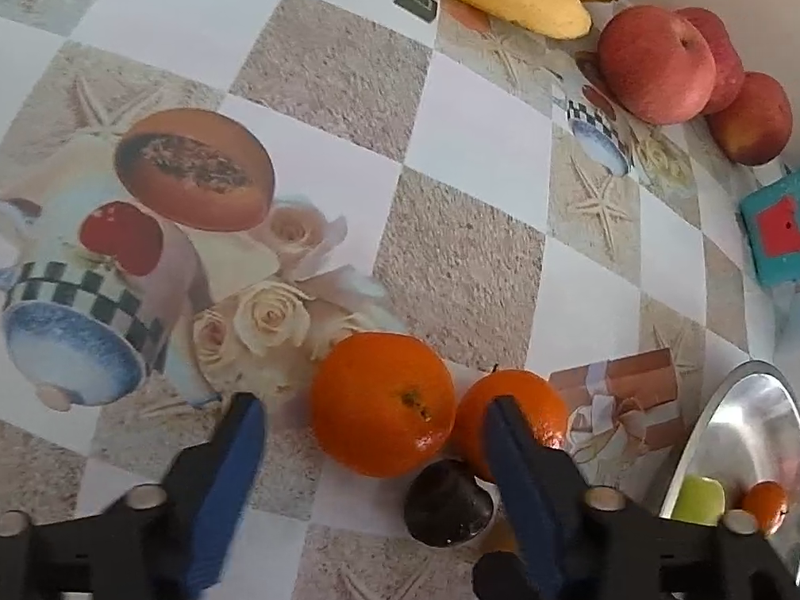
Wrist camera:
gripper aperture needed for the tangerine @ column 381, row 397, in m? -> It's about 0.037 m across.
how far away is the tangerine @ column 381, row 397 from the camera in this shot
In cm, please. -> 11.5 cm from the camera.
